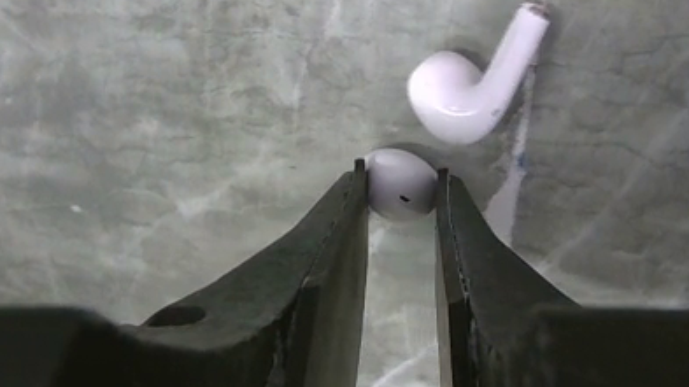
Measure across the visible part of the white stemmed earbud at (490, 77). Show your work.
Physical span ≈ 2.5 cm
Edge pixels: (419, 117), (535, 54)
Span in pixels = sqrt((535 - 419)^2 + (117 - 54)^2) = 132 px
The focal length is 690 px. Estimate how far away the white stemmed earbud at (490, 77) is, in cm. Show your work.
Depth = focal length * physical span / span in pixels = 690 * 2.5 / 132 = 13.1 cm
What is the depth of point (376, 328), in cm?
18.2
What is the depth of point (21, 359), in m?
0.032
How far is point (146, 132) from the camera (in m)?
0.176
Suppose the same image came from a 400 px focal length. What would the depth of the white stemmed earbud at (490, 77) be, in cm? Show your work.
Depth = focal length * physical span / span in pixels = 400 * 2.5 / 132 = 7.6 cm
